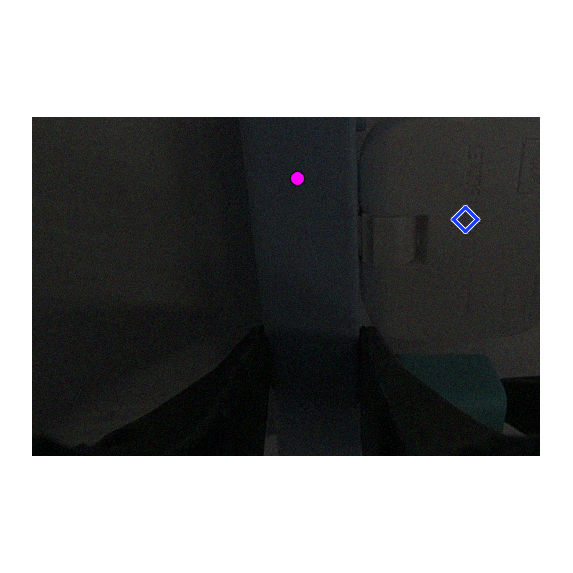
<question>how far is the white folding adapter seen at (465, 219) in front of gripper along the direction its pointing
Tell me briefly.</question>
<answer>Around 1.0 cm to go.</answer>
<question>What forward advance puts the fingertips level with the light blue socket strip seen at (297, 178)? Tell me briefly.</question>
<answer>About 1.0 cm along the axis.</answer>
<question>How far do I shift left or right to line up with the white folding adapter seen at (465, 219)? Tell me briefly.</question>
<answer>Probably 4.0 cm right.</answer>
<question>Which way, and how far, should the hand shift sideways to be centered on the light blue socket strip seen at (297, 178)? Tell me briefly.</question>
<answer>0.3 cm left, roughly.</answer>
